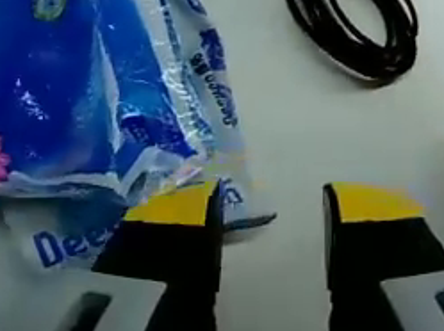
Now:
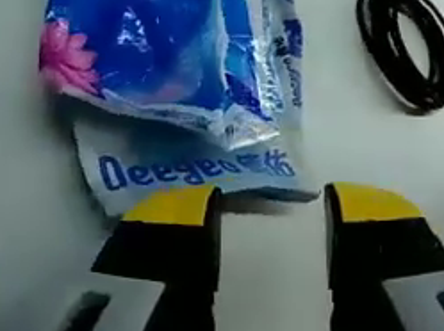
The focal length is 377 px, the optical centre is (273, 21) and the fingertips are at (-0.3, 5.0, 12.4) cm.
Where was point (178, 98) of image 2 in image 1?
[75, 166]
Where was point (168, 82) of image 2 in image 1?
[70, 148]
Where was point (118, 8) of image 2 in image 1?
[11, 82]
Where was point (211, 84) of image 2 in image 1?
[102, 144]
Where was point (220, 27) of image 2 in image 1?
[106, 75]
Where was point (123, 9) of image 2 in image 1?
[14, 82]
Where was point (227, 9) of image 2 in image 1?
[120, 47]
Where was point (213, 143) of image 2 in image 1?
[121, 203]
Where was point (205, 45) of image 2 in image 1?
[92, 100]
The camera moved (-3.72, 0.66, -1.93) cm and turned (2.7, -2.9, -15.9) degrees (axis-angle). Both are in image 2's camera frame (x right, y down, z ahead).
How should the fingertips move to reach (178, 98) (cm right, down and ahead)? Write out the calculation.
Match in image 1: (75, 166)
Lens distortion: too large to triangulate
Estimated depth: about 12.9 cm
Right of the camera: about -3.4 cm
Down from the camera: about 2.7 cm
From the fingertips = (right, down, depth) - fingertips = (-3.4, 2.7, 12.9) - (-0.3, 5.0, 12.4) = (-3.1, -2.3, 0.5) cm
Would the fingertips close on that exact spot? no
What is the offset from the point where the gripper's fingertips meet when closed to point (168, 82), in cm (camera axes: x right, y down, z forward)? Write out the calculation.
Match in image 1: (70, 148)
Lens distortion: too large to triangulate
Estimated depth: about 13.2 cm
Right of the camera = (x - centre x) * depth / focal length = (168 - 273) * 13.2 / 377 = -3.7 cm
Down from the camera = (y - centre y) * depth / focal length = (82 - 21) * 13.2 / 377 = 2.1 cm
From the fingertips = (right, down, depth) - fingertips = (-3.7, 2.1, 13.2) - (-0.3, 5.0, 12.4) = (-3.4, -2.9, 0.8) cm
Would the fingertips close on that exact spot? no
